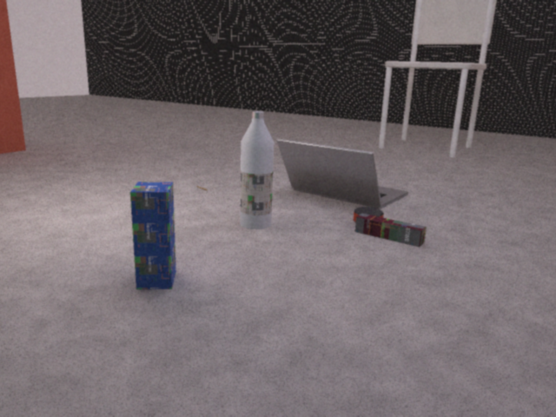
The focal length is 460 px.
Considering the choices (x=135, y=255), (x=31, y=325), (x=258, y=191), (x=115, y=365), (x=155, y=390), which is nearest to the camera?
(x=155, y=390)

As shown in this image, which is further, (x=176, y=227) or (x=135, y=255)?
(x=176, y=227)

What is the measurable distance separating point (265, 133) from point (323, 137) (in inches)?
68.34

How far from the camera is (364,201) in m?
1.499

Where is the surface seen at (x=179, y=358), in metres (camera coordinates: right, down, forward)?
(-0.150, 0.229, 0.700)

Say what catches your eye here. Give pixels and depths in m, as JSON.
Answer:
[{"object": "bottle", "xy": [256, 175], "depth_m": 1.212}, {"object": "box", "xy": [391, 229], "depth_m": 1.205}, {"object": "laptop", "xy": [335, 174], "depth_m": 1.484}]

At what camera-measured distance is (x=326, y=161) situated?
4.813 ft

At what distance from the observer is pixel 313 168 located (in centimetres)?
152.8

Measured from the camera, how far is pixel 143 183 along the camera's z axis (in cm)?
90.1

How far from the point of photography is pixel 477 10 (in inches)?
98.95

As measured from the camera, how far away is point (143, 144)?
2.459m

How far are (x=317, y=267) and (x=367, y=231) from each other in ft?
0.868

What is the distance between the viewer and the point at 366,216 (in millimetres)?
1253

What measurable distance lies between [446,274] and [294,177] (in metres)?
0.718

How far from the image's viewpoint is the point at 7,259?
101.5cm

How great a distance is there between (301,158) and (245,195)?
35.5 centimetres

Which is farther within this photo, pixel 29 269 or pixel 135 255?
pixel 29 269

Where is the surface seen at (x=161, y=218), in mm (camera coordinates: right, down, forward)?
(-220, 19, 864)
